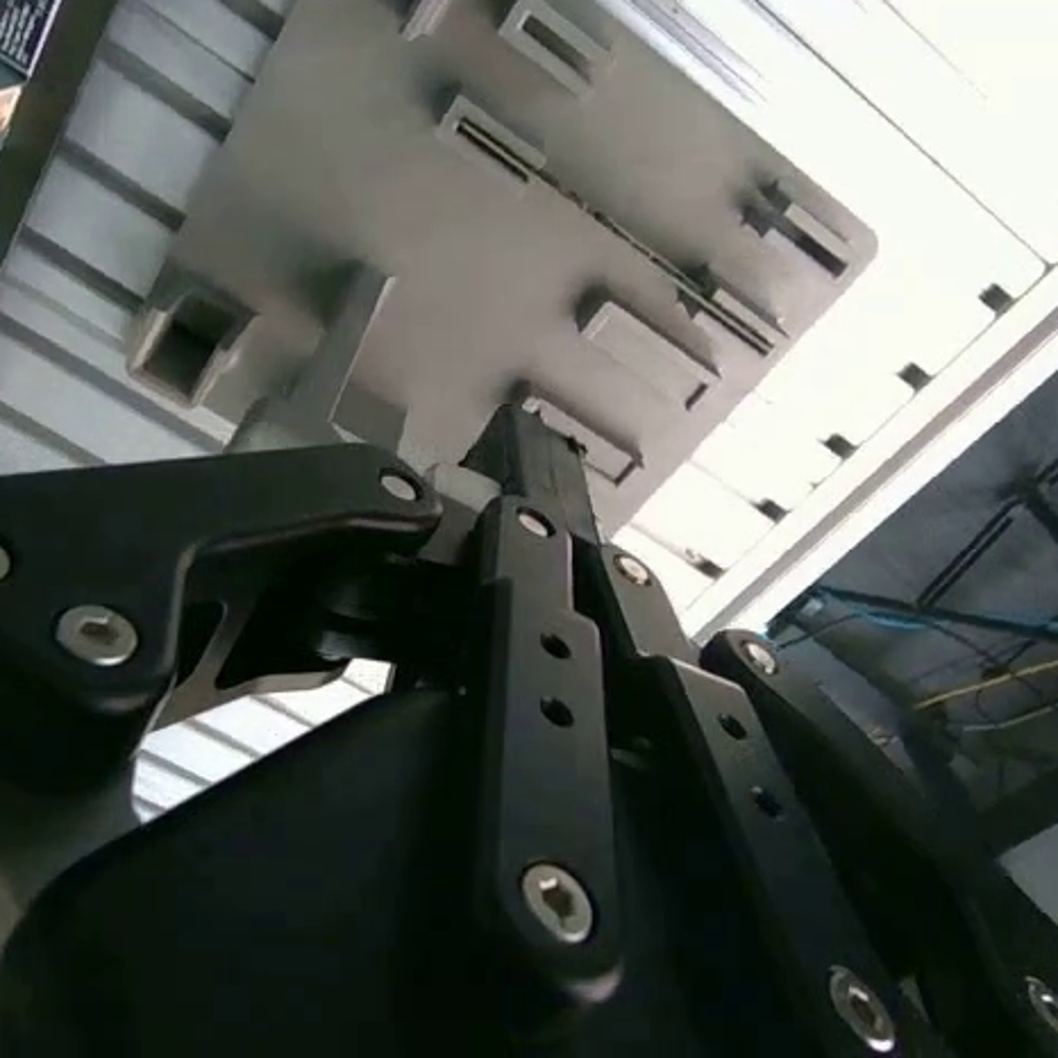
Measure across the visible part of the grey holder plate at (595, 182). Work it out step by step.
Physical span: about 21.5 cm
Edges: (257, 87), (698, 444)
Span in the image = sqrt((698 - 257)^2 + (444 - 87)^2) = 567 px
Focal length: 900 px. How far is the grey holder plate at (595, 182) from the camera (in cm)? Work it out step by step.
Distance = focal length * physical span / span in the image = 900 * 21.5 / 567 = 34.1 cm
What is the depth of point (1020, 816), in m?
1.575
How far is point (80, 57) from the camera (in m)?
0.294
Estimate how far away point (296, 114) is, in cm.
31.1
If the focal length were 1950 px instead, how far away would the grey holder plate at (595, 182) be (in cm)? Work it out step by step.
Distance = focal length * physical span / span in the image = 1950 * 21.5 / 567 = 73.9 cm
